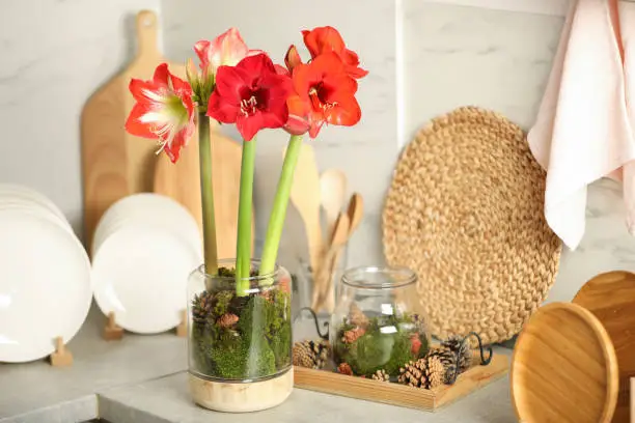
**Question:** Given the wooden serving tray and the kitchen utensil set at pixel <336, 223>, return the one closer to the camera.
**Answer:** the wooden serving tray

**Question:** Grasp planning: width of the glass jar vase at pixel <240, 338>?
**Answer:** around 15 centimetres

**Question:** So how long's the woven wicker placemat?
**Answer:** around 37 centimetres

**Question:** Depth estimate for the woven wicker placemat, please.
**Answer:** around 225 centimetres

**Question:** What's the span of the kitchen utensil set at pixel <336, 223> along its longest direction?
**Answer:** around 29 centimetres

